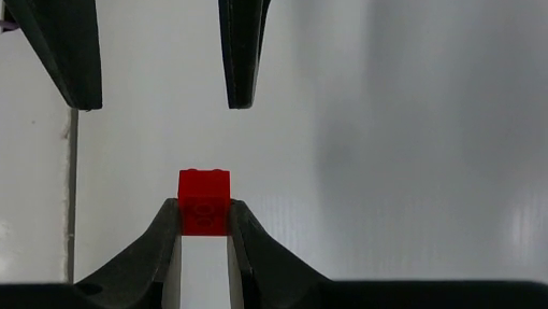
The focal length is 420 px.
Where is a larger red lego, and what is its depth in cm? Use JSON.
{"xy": [203, 188], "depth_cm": 12.9}
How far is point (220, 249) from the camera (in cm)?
32.7
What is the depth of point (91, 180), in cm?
40.9
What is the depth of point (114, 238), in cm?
38.9
